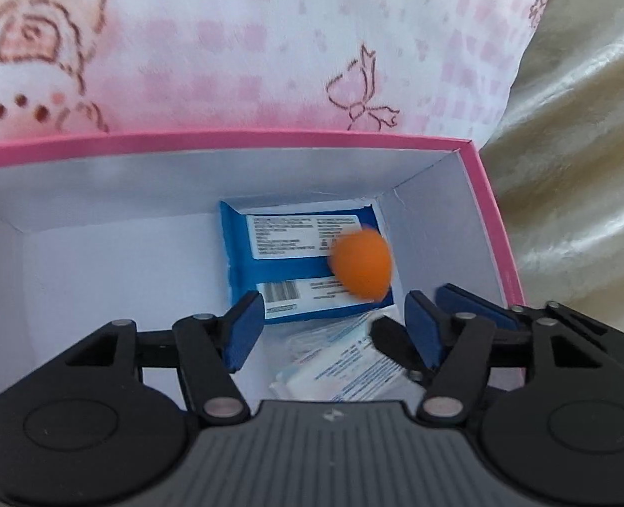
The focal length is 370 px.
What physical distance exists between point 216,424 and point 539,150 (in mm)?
619

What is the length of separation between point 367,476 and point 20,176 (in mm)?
162

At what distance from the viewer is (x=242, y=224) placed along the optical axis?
0.746 feet

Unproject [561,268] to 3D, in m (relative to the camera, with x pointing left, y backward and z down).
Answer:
(-0.359, -0.455, 0.030)

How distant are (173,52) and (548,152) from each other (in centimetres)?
56.1

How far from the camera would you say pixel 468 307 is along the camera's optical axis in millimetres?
185

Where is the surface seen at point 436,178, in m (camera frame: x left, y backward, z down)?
(-0.088, -0.252, -0.052)

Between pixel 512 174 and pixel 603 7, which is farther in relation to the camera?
pixel 512 174

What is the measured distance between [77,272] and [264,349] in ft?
0.419

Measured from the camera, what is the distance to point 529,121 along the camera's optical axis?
0.491m

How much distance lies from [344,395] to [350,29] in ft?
0.713

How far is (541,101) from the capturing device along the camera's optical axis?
1.483 ft

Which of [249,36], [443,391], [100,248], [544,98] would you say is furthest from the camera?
[544,98]

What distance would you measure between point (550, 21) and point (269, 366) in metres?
0.569

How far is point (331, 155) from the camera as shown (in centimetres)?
19.3

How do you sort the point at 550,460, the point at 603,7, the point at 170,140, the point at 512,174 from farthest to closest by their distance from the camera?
the point at 512,174 > the point at 603,7 > the point at 170,140 > the point at 550,460

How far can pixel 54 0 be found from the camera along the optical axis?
0.364 ft

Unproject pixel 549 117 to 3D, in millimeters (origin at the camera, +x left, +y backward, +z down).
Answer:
(-367, -464, -202)

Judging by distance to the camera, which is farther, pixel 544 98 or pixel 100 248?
pixel 544 98

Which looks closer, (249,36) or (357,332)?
(249,36)

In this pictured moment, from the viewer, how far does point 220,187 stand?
203 millimetres

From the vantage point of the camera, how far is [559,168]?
482 millimetres

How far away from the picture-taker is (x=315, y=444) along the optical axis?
5.3cm
